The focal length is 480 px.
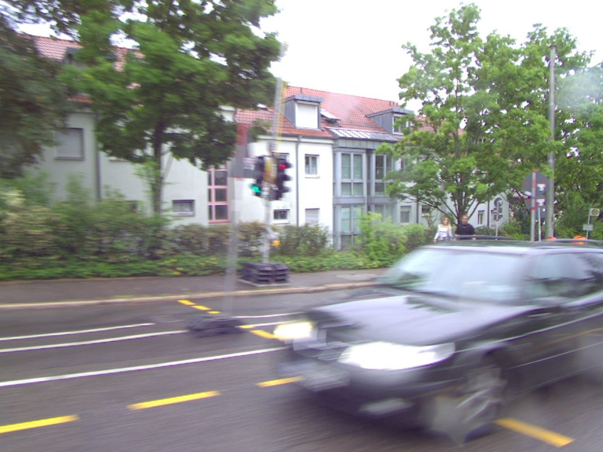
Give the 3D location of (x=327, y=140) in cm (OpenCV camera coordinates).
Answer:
(132, -431, 2543)

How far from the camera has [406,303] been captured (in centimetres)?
483

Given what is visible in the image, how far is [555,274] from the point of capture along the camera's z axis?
5.06 metres

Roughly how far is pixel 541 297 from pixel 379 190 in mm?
23534

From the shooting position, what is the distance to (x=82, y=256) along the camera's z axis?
34.1 feet

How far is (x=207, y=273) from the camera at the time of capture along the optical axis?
12.2 metres

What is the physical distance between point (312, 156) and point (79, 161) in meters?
12.2

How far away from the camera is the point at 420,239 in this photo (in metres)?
19.0

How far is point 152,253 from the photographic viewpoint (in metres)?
11.6

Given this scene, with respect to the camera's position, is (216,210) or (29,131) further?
(216,210)

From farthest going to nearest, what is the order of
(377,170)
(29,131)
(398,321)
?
(377,170) → (29,131) → (398,321)

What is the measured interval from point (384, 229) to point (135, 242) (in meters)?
9.01

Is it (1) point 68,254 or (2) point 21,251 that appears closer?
(2) point 21,251

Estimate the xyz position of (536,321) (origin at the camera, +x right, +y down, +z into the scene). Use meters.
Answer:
(2.02, 0.81, 4.41)

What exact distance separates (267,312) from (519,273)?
4.35m

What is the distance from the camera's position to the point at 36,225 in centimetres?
949

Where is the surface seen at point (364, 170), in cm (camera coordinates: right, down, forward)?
(346, -299, 2758)

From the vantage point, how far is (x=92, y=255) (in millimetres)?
10732

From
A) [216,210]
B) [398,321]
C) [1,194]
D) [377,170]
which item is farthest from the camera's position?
[377,170]

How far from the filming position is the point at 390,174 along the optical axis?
24322 mm

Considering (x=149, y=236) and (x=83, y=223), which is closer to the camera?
(x=83, y=223)

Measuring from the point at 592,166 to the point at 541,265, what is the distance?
2804 cm

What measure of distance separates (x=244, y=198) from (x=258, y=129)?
872 centimetres
